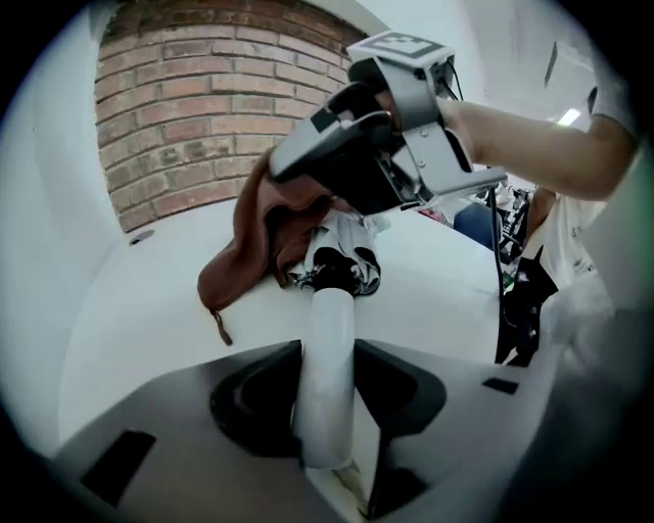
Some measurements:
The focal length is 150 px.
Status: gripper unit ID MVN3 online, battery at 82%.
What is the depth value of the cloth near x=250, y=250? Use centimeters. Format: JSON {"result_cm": 15.4}
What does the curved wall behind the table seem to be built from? Reddish-brown bricks
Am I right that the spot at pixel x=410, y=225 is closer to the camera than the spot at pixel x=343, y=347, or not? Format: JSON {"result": false}
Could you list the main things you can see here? Brown fabric pouch, folded umbrella-like item with a white handle, two grippers, a person's arm, brick wall
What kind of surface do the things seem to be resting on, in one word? Table
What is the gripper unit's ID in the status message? MVN3
